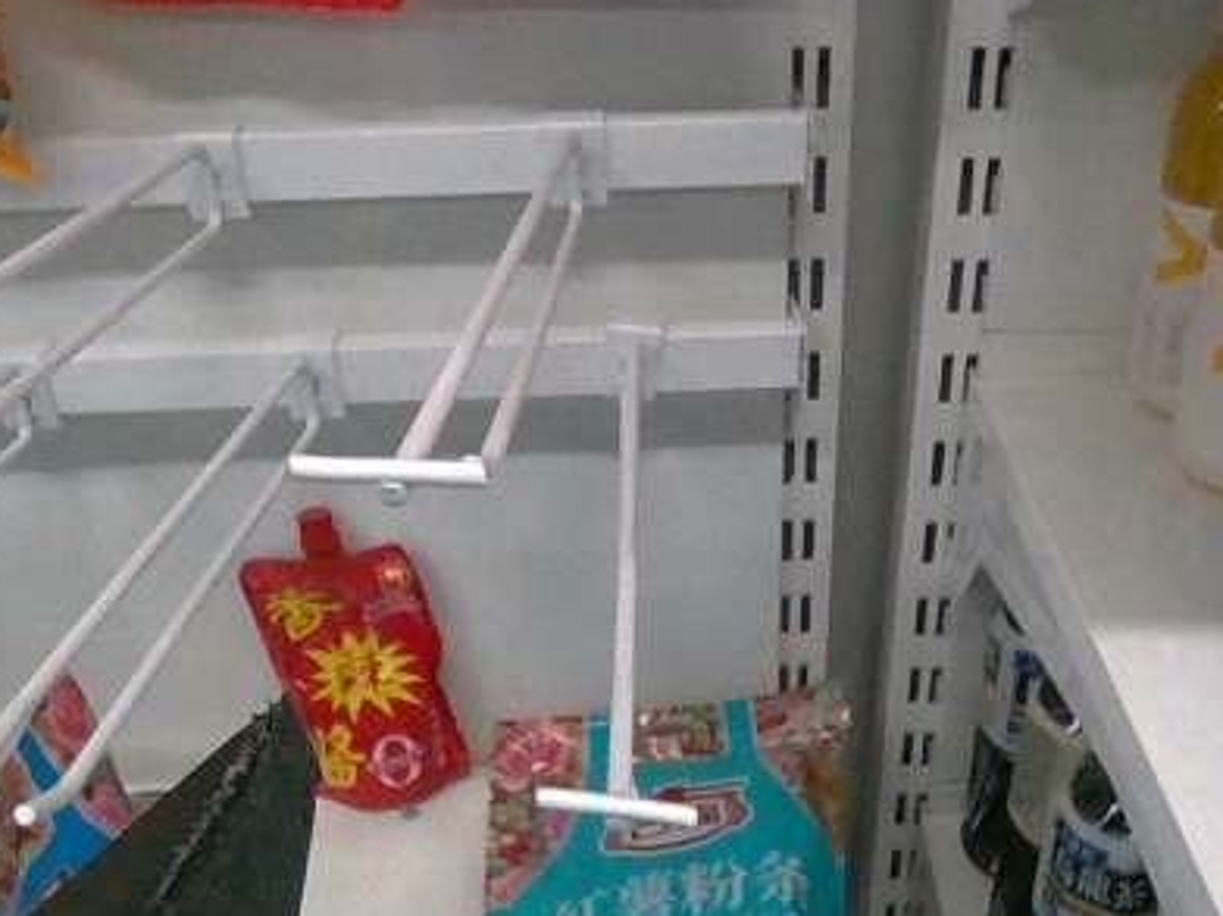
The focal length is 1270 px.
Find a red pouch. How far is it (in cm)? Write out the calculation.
Pixel: (345, 620)
Edge pixels: (286, 684), (435, 627)
Apparent size = sqrt((435 - 286)**2 + (684 - 627)**2) = 160 px
Physical size ~ 8.7 cm
Depth = focal length * physical size / apparent size = 1270 * 8.7 / 160 = 69.1 cm
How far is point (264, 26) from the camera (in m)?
0.516
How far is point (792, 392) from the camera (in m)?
0.644
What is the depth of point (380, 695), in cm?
68.0
